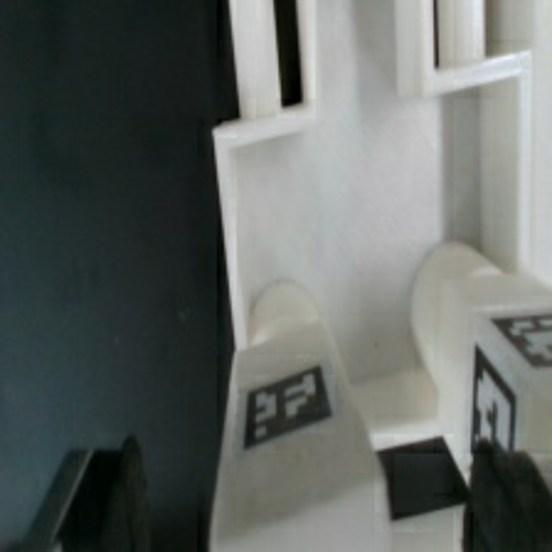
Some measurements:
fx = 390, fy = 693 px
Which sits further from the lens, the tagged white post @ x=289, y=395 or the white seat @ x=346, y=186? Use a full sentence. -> When the white seat @ x=346, y=186 and the tagged white post @ x=289, y=395 are compared by camera distance, the farther is the white seat.
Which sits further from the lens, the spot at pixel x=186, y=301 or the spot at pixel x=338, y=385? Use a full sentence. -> When the spot at pixel x=338, y=385 and the spot at pixel x=186, y=301 are compared by camera distance, the farther is the spot at pixel x=186, y=301.
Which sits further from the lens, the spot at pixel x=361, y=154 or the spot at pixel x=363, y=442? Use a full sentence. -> When the spot at pixel x=363, y=442 and the spot at pixel x=361, y=154 are compared by camera distance, the farther is the spot at pixel x=361, y=154.
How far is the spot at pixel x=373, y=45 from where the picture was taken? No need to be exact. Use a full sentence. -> The spot at pixel x=373, y=45 sits 15 cm from the camera.
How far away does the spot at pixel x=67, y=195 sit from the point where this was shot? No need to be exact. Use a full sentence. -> The distance between the lens and the spot at pixel x=67, y=195 is 15 cm.
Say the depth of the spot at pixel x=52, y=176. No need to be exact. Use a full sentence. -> In this image, the depth of the spot at pixel x=52, y=176 is roughly 15 cm.
